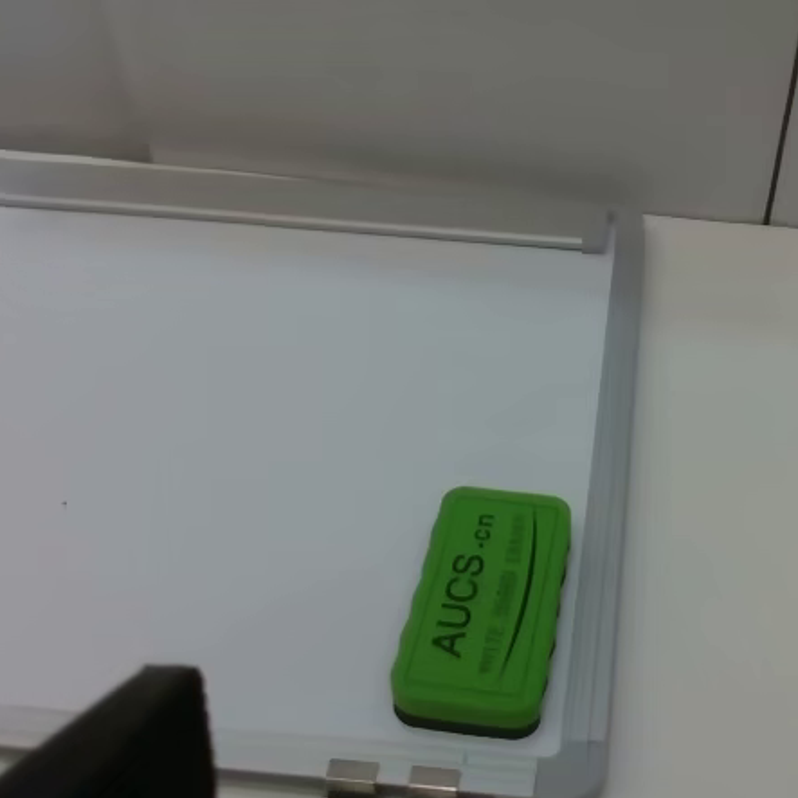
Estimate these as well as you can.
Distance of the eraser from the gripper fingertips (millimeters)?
332

